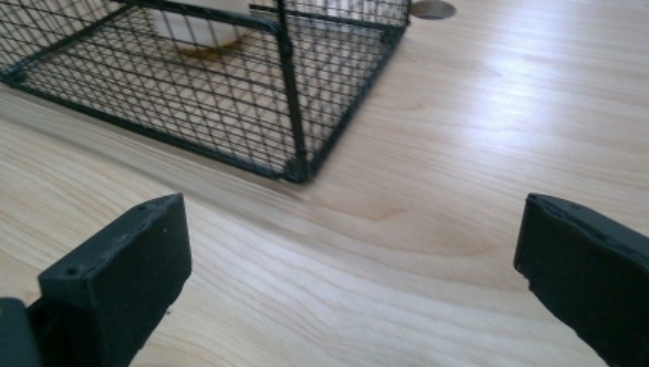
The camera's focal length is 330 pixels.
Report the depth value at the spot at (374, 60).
The camera is 281 millimetres from the spot at (374, 60).
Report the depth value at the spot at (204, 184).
The camera is 211 millimetres from the spot at (204, 184).
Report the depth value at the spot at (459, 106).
The camera is 243 millimetres from the spot at (459, 106).
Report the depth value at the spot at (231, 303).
The camera is 160 millimetres from the spot at (231, 303).
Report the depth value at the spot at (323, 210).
The camera is 192 millimetres from the spot at (323, 210).
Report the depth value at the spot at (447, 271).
The camera is 163 millimetres from the spot at (447, 271).
